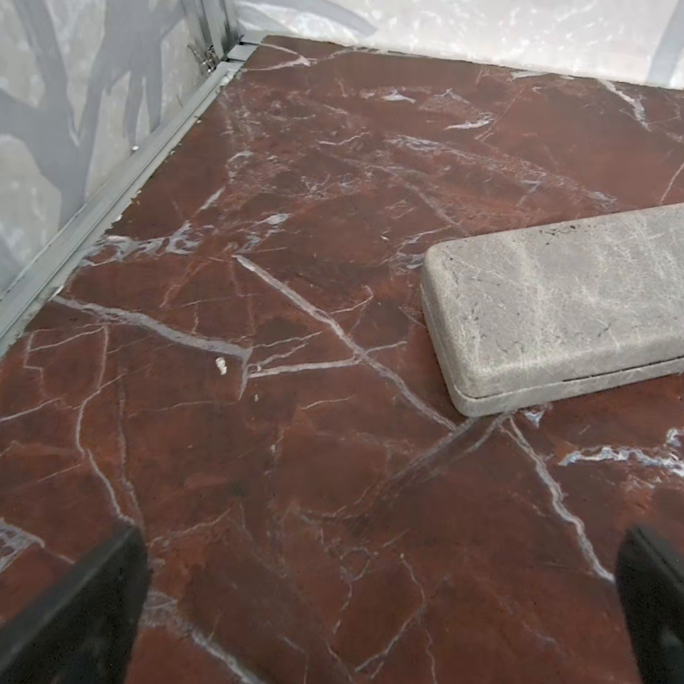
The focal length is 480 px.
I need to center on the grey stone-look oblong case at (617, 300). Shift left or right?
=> Right
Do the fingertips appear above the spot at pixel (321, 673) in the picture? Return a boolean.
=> True
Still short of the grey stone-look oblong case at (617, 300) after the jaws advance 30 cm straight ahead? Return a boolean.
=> False
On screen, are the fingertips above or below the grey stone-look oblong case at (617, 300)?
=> Below
